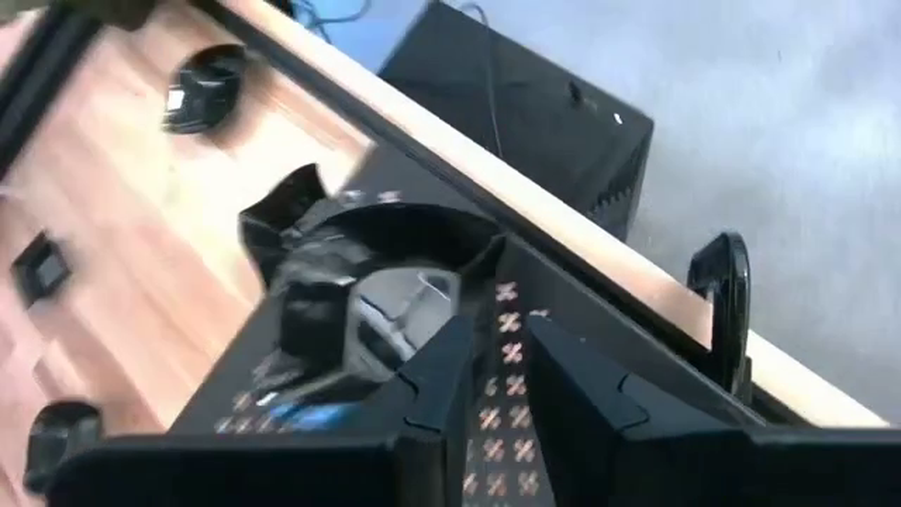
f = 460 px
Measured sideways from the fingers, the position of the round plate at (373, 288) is 0.045 m left.
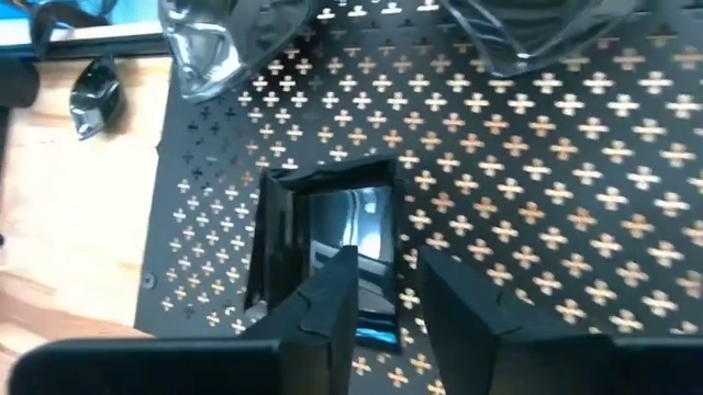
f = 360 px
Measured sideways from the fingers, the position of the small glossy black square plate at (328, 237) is 0.023 m left.
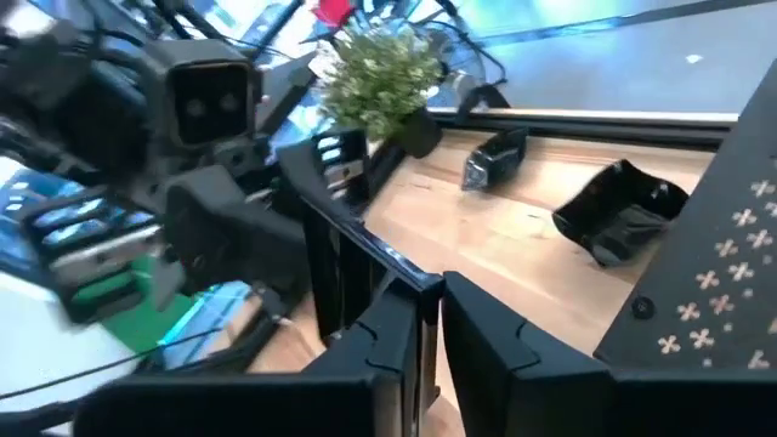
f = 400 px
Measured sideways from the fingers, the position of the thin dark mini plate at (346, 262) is 0.027 m left.
